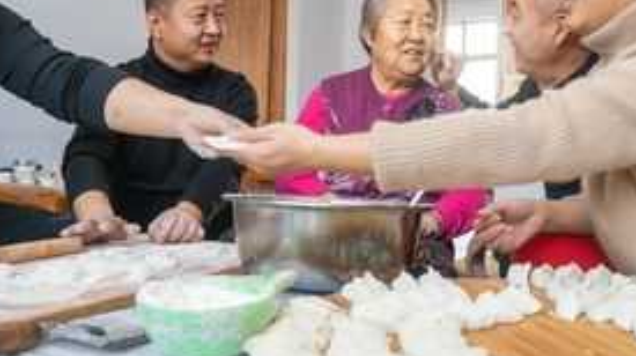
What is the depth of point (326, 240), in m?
0.756
